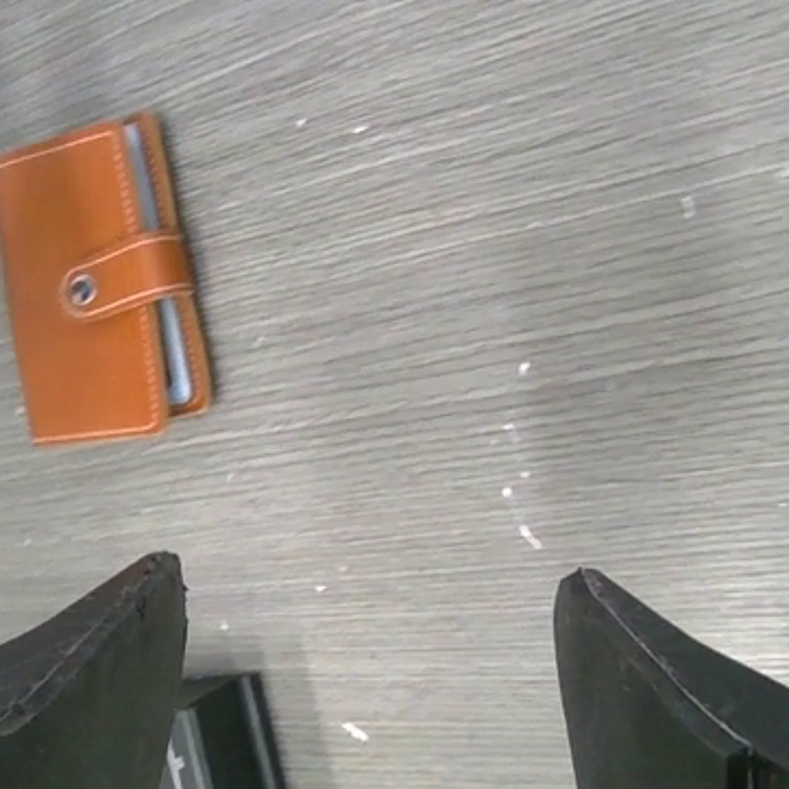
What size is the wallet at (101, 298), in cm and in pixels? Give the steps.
Physical size ≈ 10.3 cm
Opposite edges: (73, 134), (125, 437)
Apparent size = √((125 − 73)² + (437 − 134)²) = 307 px
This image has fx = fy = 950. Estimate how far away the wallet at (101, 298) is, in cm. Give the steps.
Depth = focal length × physical size ÷ apparent size = 950 × 10.3 ÷ 307 = 31.9 cm
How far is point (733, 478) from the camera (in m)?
0.258
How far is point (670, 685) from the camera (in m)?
0.095
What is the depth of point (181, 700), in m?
0.319
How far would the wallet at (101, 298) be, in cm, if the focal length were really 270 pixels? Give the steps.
Depth = focal length × physical size ÷ apparent size = 270 × 10.3 ÷ 307 = 9.1 cm
